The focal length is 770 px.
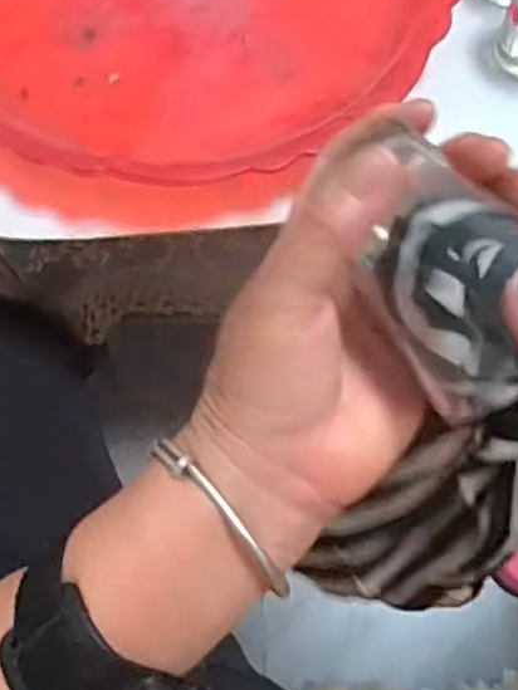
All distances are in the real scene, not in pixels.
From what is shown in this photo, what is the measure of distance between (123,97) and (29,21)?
0.09 m

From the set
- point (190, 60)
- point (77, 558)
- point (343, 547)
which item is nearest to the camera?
point (77, 558)

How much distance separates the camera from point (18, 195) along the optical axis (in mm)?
454

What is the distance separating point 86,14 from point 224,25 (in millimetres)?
92

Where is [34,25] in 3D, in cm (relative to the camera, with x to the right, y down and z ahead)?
(-14.6, -20.7, 49.5)

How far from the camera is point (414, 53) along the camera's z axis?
1.481 ft

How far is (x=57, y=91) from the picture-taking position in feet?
1.55

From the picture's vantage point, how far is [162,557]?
0.817ft

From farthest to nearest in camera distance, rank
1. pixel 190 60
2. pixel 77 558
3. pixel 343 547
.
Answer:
pixel 190 60 > pixel 343 547 > pixel 77 558

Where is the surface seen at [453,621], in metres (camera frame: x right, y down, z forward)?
(0.214, 0.306, 0.869)

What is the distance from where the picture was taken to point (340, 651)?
2.831ft

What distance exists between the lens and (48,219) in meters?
0.45

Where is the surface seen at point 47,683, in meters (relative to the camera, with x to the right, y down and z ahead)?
(-0.069, 0.110, 0.248)

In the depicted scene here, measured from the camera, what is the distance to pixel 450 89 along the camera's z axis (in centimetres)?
48.7

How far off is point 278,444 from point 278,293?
0.155 feet

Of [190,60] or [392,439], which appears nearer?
[392,439]

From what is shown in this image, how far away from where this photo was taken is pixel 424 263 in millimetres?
232

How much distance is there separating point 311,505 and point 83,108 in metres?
0.32

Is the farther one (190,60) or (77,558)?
(190,60)

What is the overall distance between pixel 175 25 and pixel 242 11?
0.144ft

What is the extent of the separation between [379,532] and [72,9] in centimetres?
38.7

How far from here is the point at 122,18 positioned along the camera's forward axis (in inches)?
19.67

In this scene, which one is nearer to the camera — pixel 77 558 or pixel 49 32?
pixel 77 558
